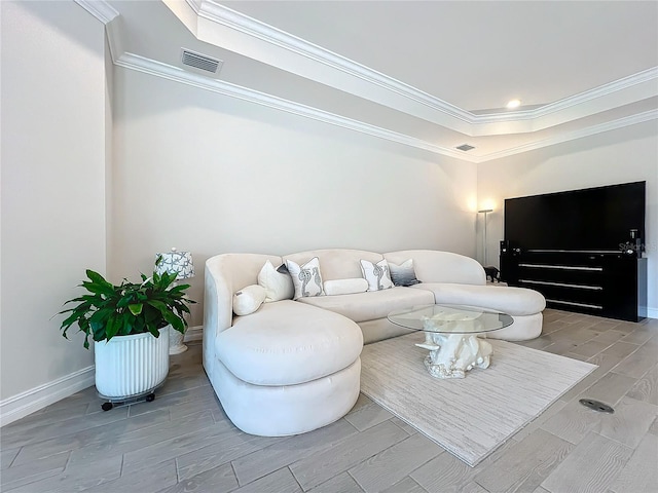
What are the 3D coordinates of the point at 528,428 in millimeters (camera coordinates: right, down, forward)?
(1079, 985, 1539)

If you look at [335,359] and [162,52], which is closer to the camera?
[335,359]

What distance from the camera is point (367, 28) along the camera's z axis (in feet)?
8.22

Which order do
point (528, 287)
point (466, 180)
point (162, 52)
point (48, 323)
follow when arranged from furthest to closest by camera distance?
point (466, 180)
point (528, 287)
point (162, 52)
point (48, 323)

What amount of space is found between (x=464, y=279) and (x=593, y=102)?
2795 millimetres

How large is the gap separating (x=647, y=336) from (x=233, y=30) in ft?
16.6

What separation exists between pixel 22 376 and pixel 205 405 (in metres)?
1.04

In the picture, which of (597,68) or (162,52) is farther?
(597,68)

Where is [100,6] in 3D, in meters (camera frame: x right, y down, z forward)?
(-1.57, -1.65, 1.96)

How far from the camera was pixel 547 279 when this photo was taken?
432 cm

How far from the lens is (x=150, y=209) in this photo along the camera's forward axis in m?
2.68

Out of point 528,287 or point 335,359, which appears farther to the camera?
point 528,287

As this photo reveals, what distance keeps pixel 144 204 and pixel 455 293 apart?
3.33m

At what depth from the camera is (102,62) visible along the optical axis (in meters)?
2.06

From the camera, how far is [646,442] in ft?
4.68

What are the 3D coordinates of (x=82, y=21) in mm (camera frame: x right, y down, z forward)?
(-1671, -1531, 1935)

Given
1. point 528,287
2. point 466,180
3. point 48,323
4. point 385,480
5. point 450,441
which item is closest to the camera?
point 385,480

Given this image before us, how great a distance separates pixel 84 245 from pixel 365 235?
10.3 feet

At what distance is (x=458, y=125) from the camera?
14.0 ft

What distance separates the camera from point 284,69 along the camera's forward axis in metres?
2.74

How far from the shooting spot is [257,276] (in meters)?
2.73

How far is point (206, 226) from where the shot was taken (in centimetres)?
295

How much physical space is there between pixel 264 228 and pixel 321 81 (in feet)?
5.51
